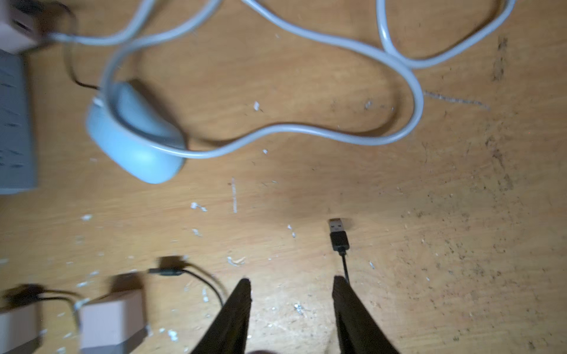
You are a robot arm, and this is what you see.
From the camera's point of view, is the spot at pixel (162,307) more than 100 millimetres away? yes
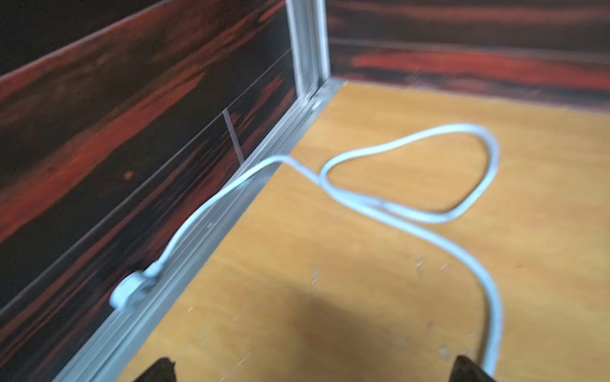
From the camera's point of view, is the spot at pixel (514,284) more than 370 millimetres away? no
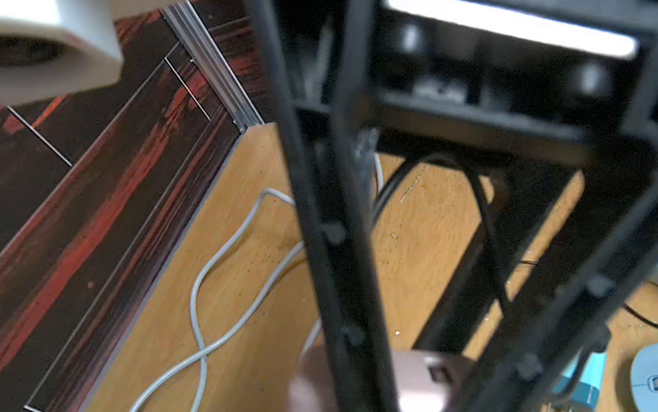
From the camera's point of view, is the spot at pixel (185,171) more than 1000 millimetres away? no
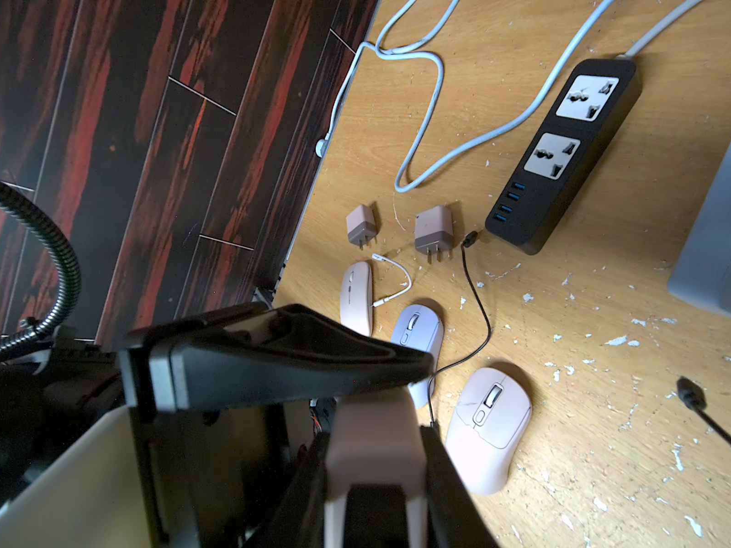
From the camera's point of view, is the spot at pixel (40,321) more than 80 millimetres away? yes
